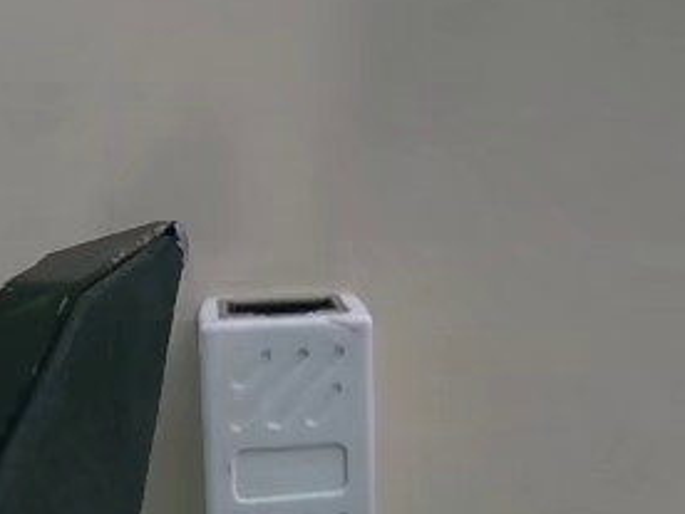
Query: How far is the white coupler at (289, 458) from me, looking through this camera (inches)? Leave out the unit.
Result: 4.7
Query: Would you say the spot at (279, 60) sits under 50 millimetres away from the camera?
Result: no
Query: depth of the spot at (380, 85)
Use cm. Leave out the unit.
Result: 12.4
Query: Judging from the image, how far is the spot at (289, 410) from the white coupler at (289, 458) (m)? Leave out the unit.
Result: 0.006
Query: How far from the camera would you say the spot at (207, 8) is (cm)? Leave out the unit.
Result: 11.9
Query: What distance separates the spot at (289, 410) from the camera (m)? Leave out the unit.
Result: 0.119
